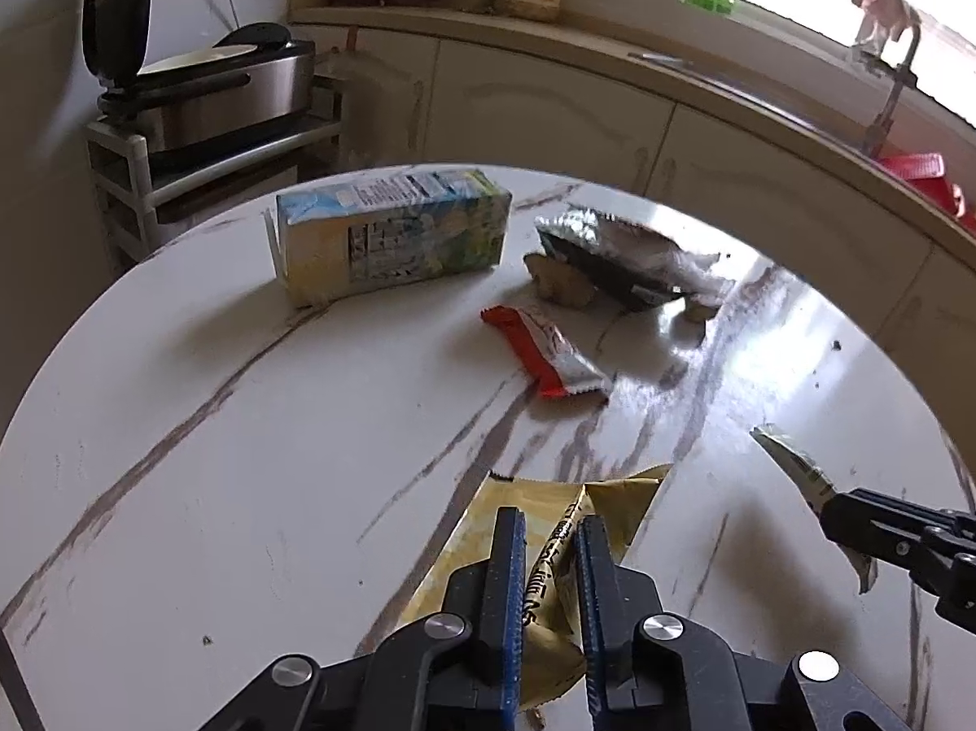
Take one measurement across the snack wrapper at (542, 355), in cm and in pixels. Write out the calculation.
Real size ≈ 2.6 cm
Endpoints: (527, 370), (563, 335)
Size in the image = √((563 - 527)² + (370 - 335)²) = 50 px
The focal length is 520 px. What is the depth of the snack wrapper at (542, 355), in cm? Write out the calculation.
Distance from the camera = focal length × real size / size in the image = 520 × 2.6 / 50 = 27.0 cm
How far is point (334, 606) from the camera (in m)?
0.166
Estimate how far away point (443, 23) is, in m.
0.739
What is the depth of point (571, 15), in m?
1.102
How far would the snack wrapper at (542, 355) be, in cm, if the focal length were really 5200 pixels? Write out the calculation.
Distance from the camera = focal length × real size / size in the image = 5200 × 2.6 / 50 = 270.4 cm
